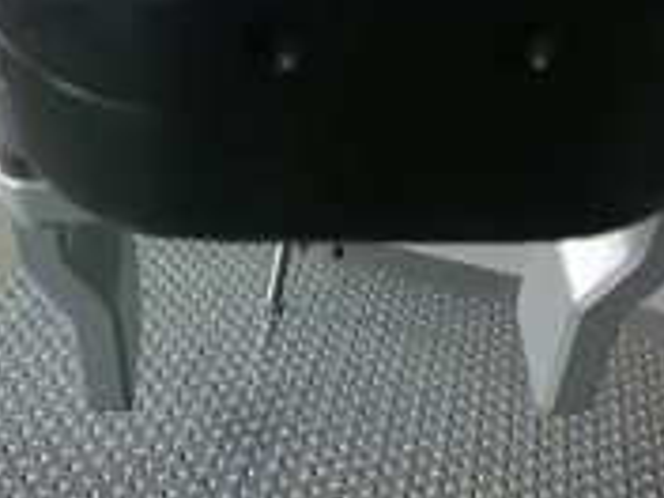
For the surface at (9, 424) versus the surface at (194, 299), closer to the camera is the surface at (9, 424).
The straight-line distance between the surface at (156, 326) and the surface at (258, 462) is 16.0 cm.
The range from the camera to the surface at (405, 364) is 84.3 cm.
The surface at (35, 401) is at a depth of 71.3 cm.
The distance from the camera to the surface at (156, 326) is 81.9 cm.
